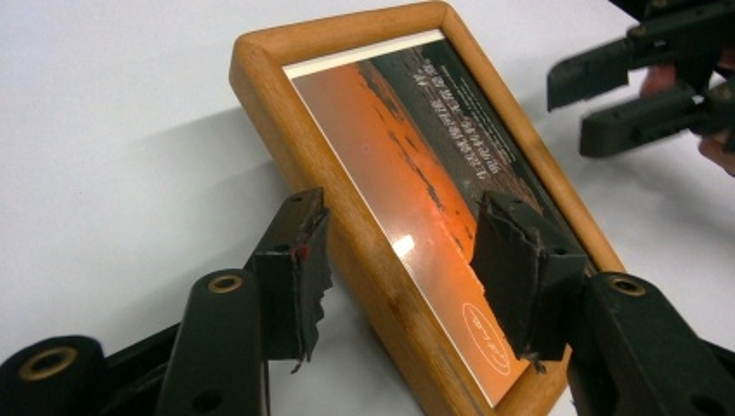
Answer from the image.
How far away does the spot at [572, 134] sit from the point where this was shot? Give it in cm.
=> 27.0 centimeters
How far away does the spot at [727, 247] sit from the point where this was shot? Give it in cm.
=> 24.7 centimeters
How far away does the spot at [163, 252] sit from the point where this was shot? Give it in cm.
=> 14.5 centimeters
